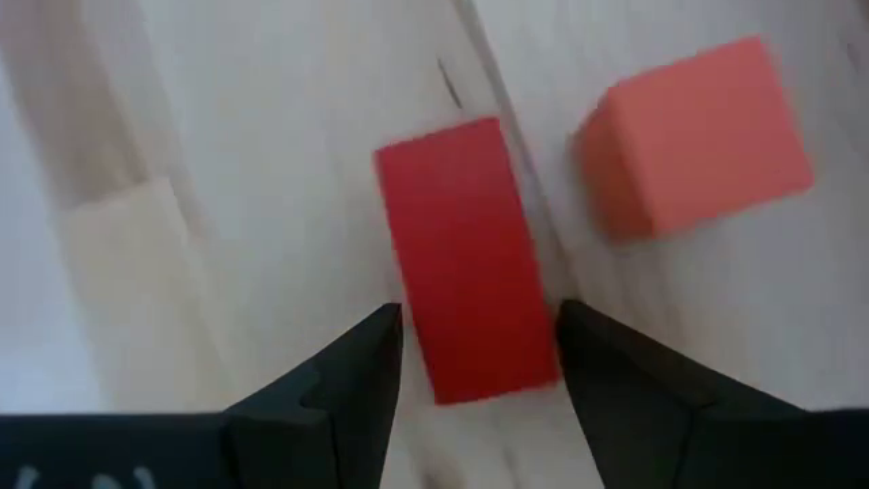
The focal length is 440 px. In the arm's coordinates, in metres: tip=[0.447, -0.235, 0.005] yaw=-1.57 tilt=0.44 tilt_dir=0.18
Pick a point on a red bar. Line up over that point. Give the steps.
Red bar: at (469, 258)
Spot straight below the gripper: (483, 322)
Error right in the picture ≈ -0.003 m
Error up in the picture ≈ 0.015 m
Picture right, in the arm's axes = (cos(yaw), sin(yaw)) = (cos(-1.57), sin(-1.57)) = (0.001, -1.000)
Picture up, in the arm's axes = (-sin(yaw), cos(yaw)) = (1.000, 0.001)
Move = error right × picture right + error up × picture up = -0.003 × (0.001, -1.000) + 0.015 × (1.000, 0.001) = (0.015, 0.003) m
Target = tip + move = (0.447, -0.235) + (0.015, 0.003) = (0.462, -0.232) m
Distance to move = √(0.015² + 0.003²) = 0.015 m
Lined up before moving (within 0.02 m)? 0.015 < 0.02, so yes
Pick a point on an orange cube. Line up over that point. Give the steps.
Orange cube: at (693, 133)
Spot straight below the gripper: (483, 322)
Error right in the picture ≈ 0.038 m
Error up in the picture ≈ 0.037 m
Picture right, in the arm's axes = (cos(yaw), sin(yaw)) = (cos(-1.57), sin(-1.57)) = (0.001, -1.000)
Picture up, in the arm's axes = (-sin(yaw), cos(yaw)) = (1.000, 0.001)
Move = error right × picture right + error up × picture up = 0.038 × (0.001, -1.000) + 0.037 × (1.000, 0.001) = (0.037, -0.038) m
Target = tip + move = (0.447, -0.235) + (0.037, -0.038) = (0.484, -0.273) m
Distance to move = √(0.037² + (-0.038)²) = 0.053 m
Lined up before moving (within 0.02 m)? 0.053 ≥ 0.02, so no
